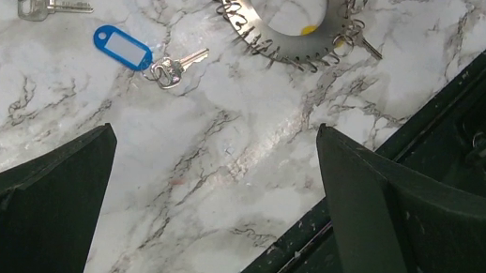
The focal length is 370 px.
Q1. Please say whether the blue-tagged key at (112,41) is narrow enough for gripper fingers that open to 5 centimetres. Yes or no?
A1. Yes.

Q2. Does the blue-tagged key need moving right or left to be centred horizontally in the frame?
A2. right

